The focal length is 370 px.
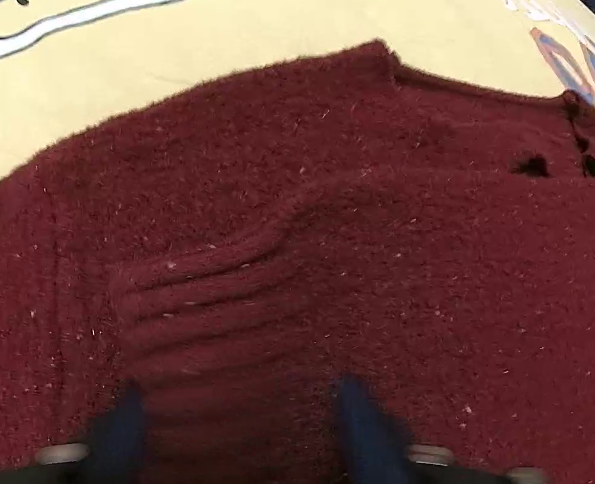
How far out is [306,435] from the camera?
0.347 feet

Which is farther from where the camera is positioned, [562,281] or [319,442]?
[562,281]

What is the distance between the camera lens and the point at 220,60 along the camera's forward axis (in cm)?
17.4

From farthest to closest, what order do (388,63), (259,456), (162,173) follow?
1. (388,63)
2. (162,173)
3. (259,456)

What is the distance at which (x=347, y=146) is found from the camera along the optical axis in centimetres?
14.3

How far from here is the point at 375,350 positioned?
0.394ft

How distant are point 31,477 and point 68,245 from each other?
8.6cm

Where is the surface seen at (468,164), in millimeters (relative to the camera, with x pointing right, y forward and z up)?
(77, 153, 36)

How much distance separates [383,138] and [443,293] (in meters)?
0.066

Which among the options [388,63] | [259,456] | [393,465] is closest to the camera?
[393,465]

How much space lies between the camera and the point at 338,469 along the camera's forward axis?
10.4cm

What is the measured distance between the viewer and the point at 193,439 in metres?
0.099

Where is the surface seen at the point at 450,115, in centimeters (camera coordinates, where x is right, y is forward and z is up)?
(7.5, 16.3, 6.2)

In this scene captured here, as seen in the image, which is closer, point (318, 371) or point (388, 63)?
point (318, 371)

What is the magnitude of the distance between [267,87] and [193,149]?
4.1 centimetres

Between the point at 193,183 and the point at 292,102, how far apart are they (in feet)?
0.174

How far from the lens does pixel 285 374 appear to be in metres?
0.111

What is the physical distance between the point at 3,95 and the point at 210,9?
0.136 metres

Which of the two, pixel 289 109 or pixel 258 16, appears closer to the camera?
pixel 289 109

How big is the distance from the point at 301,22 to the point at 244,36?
3.8cm

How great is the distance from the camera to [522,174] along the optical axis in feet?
0.520

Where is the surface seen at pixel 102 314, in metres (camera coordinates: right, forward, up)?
(-0.066, 0.113, -0.024)

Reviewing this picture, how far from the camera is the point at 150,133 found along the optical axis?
128 mm
